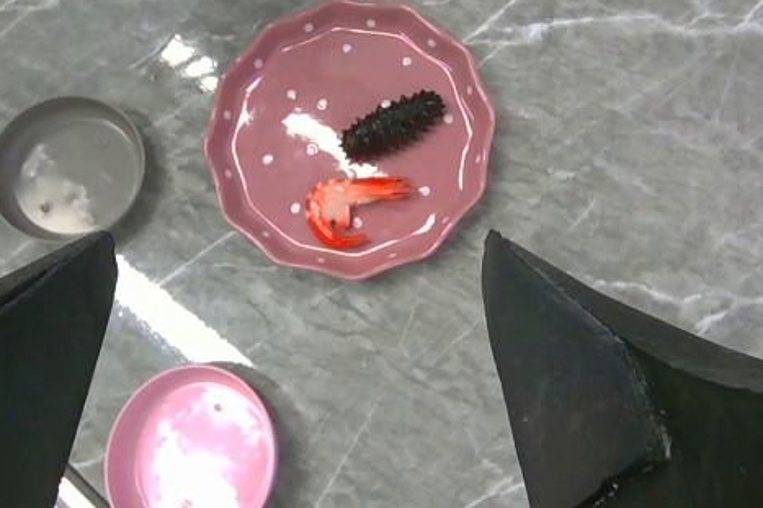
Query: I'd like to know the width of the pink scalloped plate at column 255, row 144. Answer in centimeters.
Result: 19.3 centimeters
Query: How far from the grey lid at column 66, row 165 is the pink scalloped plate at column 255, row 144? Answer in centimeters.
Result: 14.9 centimeters
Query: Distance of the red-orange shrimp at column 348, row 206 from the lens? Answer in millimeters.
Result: 433 millimeters
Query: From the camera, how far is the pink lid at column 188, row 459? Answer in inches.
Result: 16.5 inches
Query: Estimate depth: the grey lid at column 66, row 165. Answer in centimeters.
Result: 48.5 centimeters
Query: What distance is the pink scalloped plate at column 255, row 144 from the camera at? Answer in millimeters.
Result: 459 millimeters
